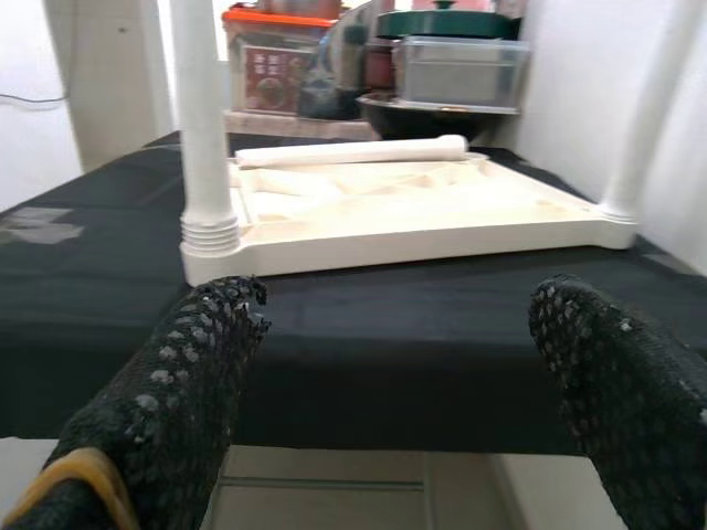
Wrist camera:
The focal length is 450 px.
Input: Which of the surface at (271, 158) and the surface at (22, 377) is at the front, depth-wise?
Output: surface at (22, 377)
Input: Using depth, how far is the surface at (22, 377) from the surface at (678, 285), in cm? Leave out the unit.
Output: 62.2
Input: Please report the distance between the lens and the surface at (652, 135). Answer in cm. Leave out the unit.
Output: 47.5
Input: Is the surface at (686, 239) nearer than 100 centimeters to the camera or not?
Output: yes
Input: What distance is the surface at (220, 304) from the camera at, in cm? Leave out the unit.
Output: 8.4
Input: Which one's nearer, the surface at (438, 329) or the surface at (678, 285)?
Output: surface at (438, 329)
